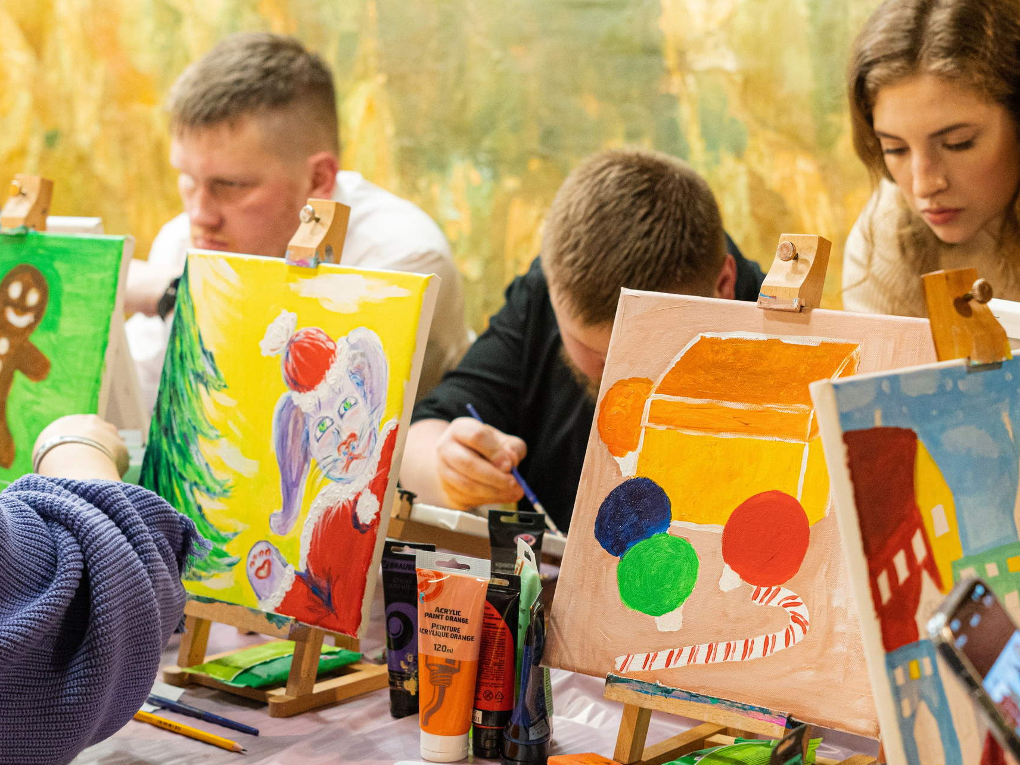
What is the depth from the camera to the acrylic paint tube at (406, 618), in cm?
179.2
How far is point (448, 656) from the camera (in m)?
1.667
